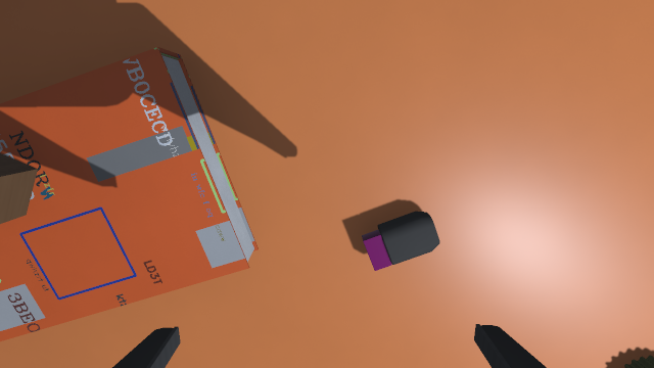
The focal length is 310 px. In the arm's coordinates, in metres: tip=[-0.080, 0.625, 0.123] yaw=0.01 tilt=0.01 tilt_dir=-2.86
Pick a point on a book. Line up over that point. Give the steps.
Book: pixel (114, 194)
Spot straight below the gripper: (327, 226)
Gap right in the picture ≈ -0.111 m
Gap up in the picture ≈ 0.027 m
Picture right, in the arm's axes = (cos(yaw), sin(yaw)) = (cos(0.01), sin(0.01)) = (1.000, 0.010)
Picture up, in the arm's axes = (-sin(yaw), cos(yaw)) = (-0.010, 1.000)
Move = gap right × picture right + gap up × picture up = -0.111 × (1.000, 0.010) + 0.027 × (-0.010, 1.000) = (-0.111, 0.026) m
New position = tip + move = (-0.080, 0.625) + (-0.111, 0.026) = (-0.191, 0.651) m
Distance to move = √((-0.111)² + 0.026²) = 0.114 m
Lined up to begin with (within 0.02 m)? 0.114 ≥ 0.02, so no
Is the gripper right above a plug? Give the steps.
Plug: pixel (401, 239)
Spot straight below the gripper: (327, 226)
Gap right in the picture ≈ 0.041 m
Gap up in the picture ≈ -0.001 m
Picture right, in the arm's axes = (cos(yaw), sin(yaw)) = (cos(0.01), sin(0.01)) = (1.000, 0.010)
Picture up, in the arm's axes = (-sin(yaw), cos(yaw)) = (-0.010, 1.000)
Move = gap right × picture right + gap up × picture up = 0.041 × (1.000, 0.010) + (-0.001) × (-0.010, 1.000) = (0.041, -0.001) m
New position = tip + move = (-0.080, 0.625) + (0.041, -0.001) = (-0.039, 0.624) m
Distance to move = √(0.041² + (-0.001)²) = 0.041 m
Lined up (within 0.02 m)? 0.041 ≥ 0.02, so no
